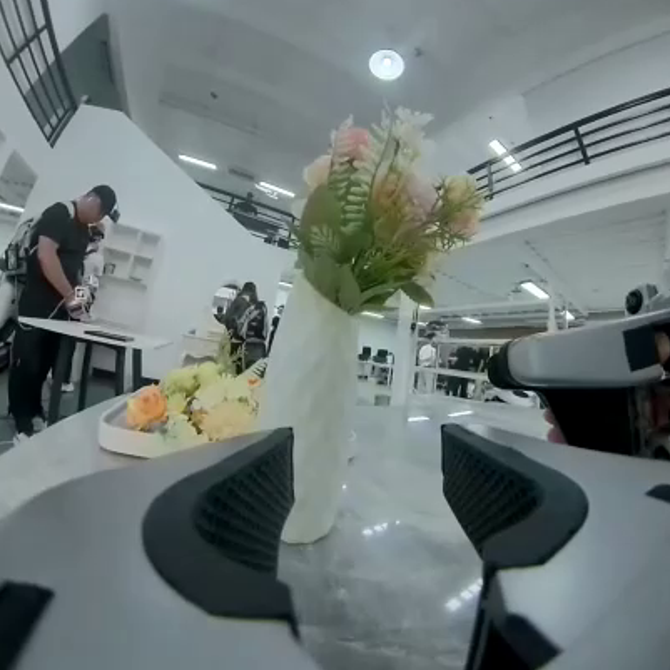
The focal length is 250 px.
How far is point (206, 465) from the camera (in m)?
0.052
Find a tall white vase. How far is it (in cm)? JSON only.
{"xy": [309, 385], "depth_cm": 15.6}
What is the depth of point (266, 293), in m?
3.591
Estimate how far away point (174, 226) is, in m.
2.626
